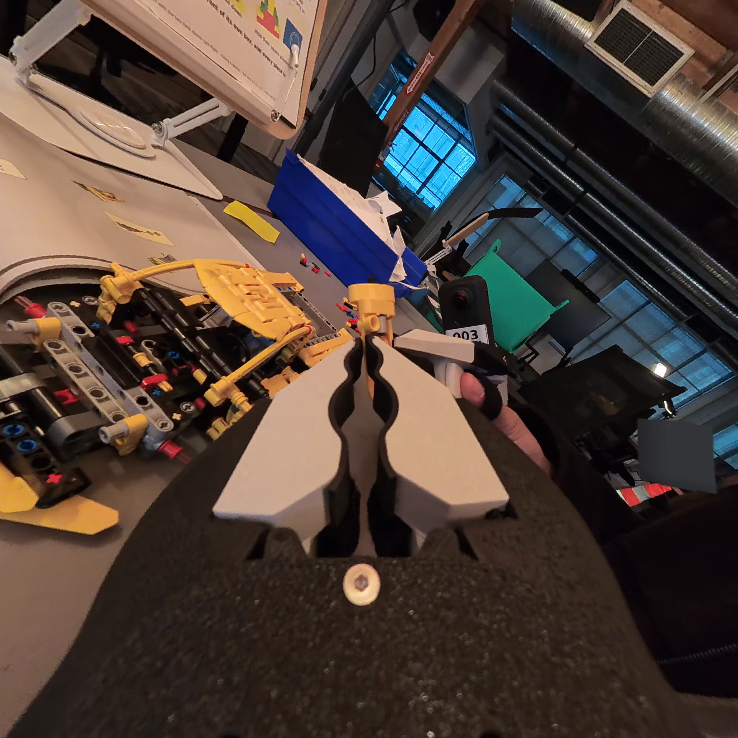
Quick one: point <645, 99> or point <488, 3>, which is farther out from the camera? Point <488, 3> is deeper.
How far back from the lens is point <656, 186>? Roughly 13.2 feet.
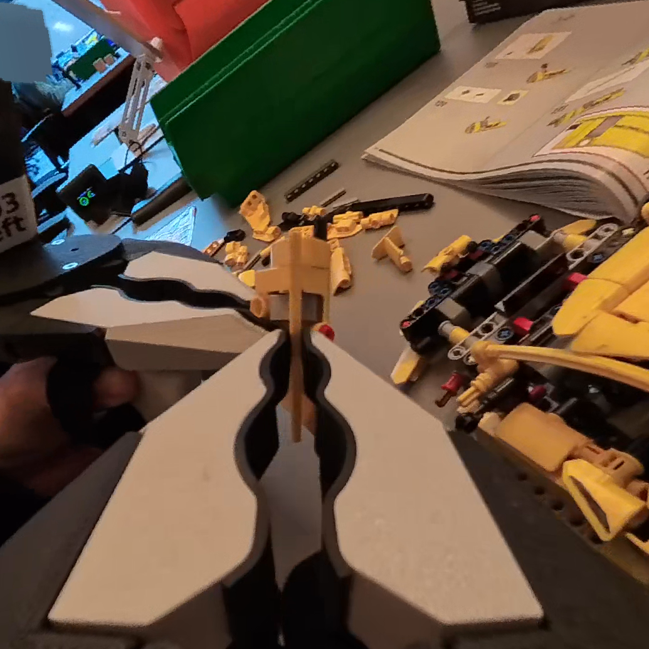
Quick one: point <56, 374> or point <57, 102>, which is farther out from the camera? Point <57, 102> is deeper.
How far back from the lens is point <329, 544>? Roughly 0.2 feet.
